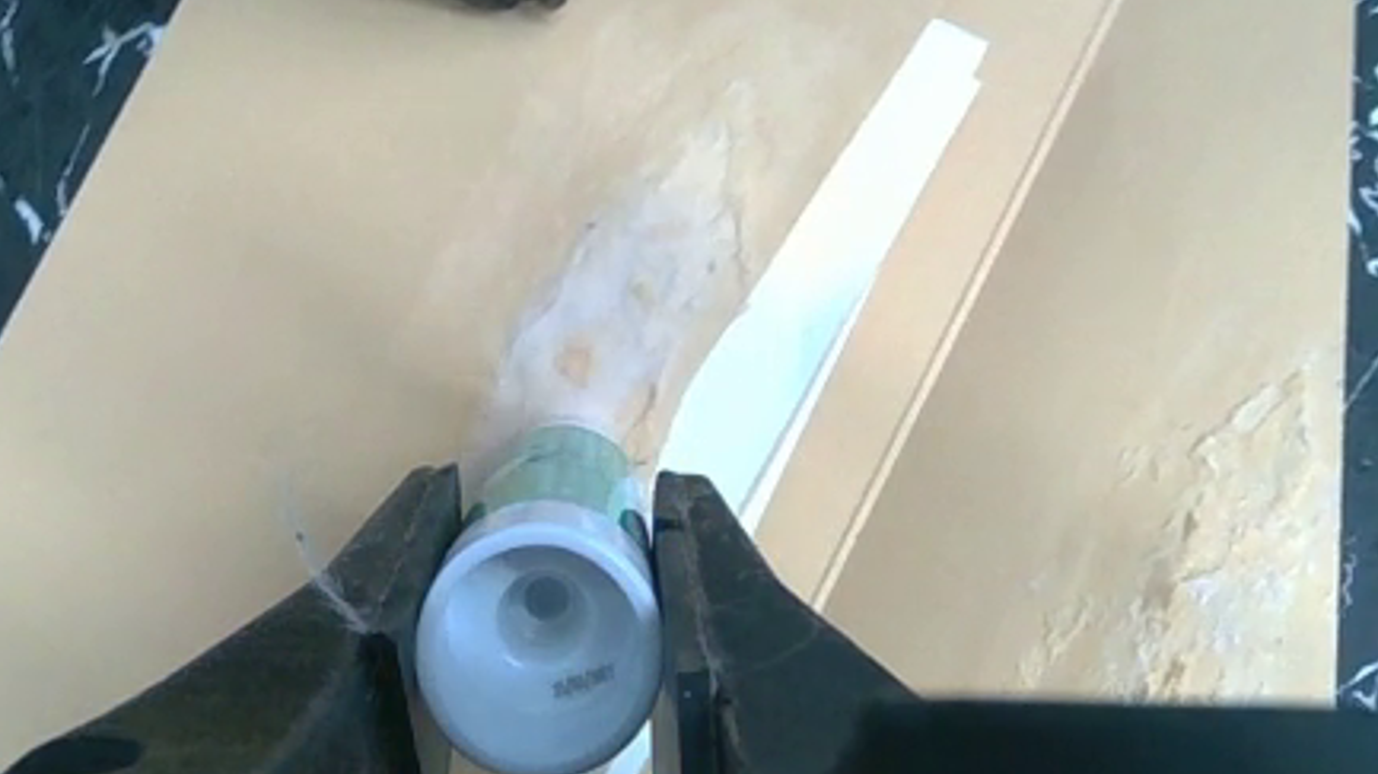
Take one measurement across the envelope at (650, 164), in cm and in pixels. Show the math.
Actual span ≈ 16.7 cm
Edge pixels: (97, 164), (1344, 164)
Span in the image = 1344 − 97 = 1247 px
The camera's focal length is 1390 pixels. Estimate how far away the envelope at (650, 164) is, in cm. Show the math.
Distance from the camera = focal length × actual span ÷ span in the image = 1390 × 16.7 ÷ 1247 = 18.6 cm
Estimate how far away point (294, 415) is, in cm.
17.7
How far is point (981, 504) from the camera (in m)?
0.183
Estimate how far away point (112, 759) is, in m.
0.072
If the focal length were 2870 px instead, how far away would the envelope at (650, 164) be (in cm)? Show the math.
Distance from the camera = focal length × actual span ÷ span in the image = 2870 × 16.7 ÷ 1247 = 38.4 cm
